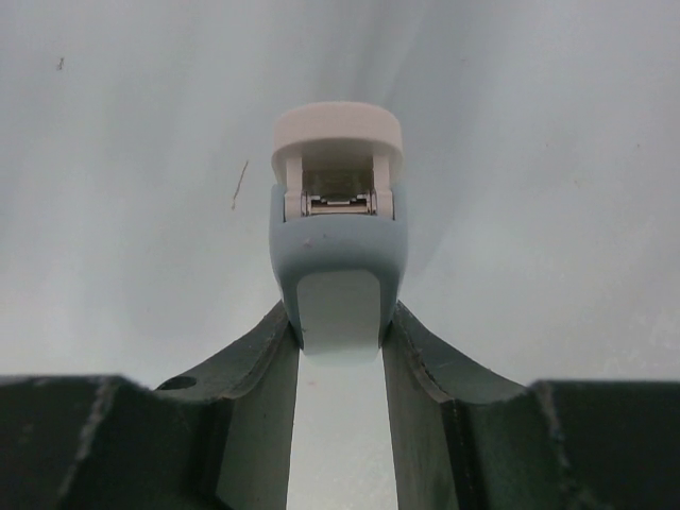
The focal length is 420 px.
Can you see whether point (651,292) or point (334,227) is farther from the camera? Point (651,292)
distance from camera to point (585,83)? 5.8 inches
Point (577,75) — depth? 5.9 inches
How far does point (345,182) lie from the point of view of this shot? 3.8 inches
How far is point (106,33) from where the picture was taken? 9.1 inches
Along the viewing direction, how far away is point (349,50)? 7.1 inches
